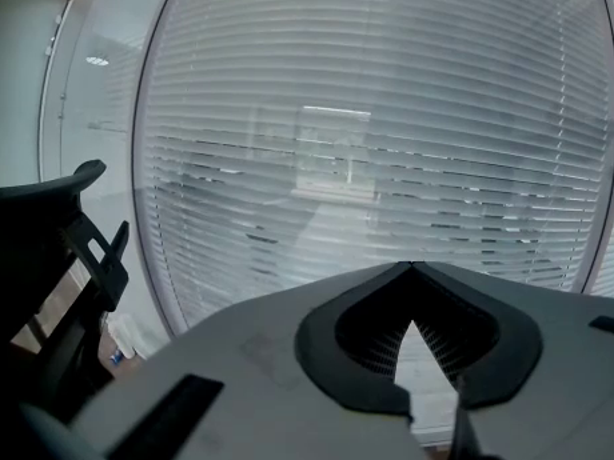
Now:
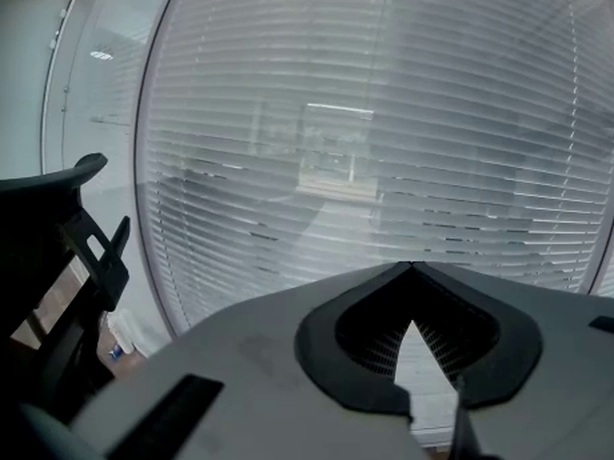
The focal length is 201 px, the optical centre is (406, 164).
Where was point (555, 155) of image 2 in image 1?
[549, 154]
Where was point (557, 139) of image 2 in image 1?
[550, 139]
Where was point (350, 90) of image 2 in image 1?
[345, 94]
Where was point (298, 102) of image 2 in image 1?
[294, 106]
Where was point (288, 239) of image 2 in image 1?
[286, 241]
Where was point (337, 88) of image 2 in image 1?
[332, 93]
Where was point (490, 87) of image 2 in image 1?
[482, 89]
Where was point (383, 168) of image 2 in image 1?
[380, 170]
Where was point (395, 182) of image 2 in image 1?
[393, 183]
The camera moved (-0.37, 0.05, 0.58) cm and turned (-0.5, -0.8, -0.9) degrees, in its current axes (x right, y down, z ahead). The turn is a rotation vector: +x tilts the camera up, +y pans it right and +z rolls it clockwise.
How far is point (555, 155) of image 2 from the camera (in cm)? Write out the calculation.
In image 1: (549, 154)
Lens distortion: too large to triangulate
Depth by eye ≈ 30.2 cm
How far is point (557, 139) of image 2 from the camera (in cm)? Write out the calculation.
In image 1: (550, 139)
Lens distortion: too large to triangulate
Depth by eye ≈ 30.2 cm
